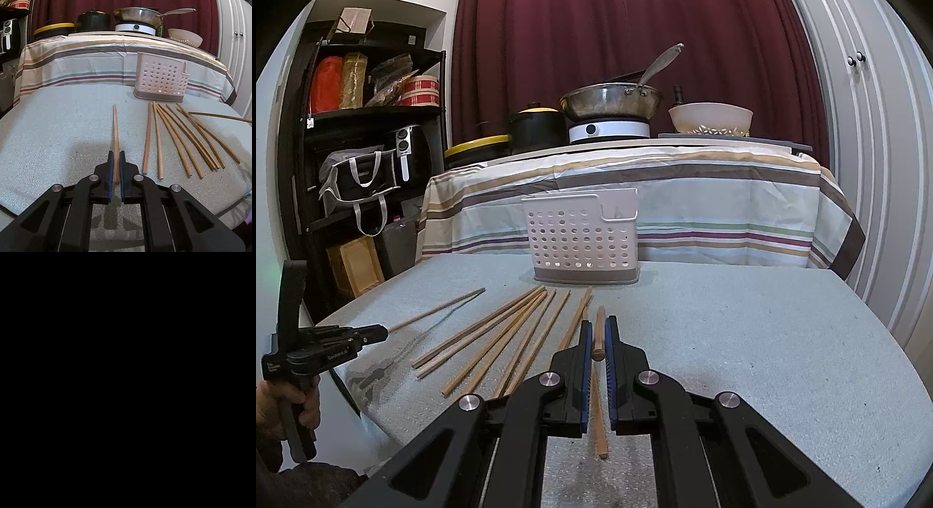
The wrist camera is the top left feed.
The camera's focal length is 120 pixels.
camera to the single chopstick @ <115, 131> distance pls
A rough figure will do. Tell me briefly.
Roughly 9 inches.
Which one is deeper in the image, the surface at <174, 43> or the grey padded table @ <39, 136>? Tell me briefly.
Farther: the surface at <174, 43>
Need depth of the surface at <198, 187> from the camera. A rough figure will do. Tell me briefly.
It's 5 inches away.
